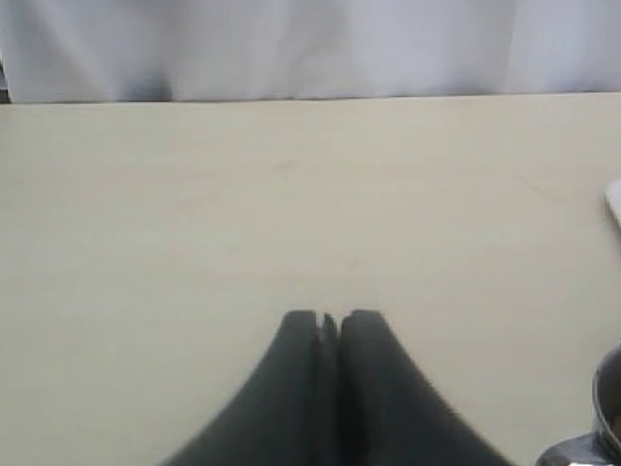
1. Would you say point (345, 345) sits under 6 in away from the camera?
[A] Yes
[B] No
A
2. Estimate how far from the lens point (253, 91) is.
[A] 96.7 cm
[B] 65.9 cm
B
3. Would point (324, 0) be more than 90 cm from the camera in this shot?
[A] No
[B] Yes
A
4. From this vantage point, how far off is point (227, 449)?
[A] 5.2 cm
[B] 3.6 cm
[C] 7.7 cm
C
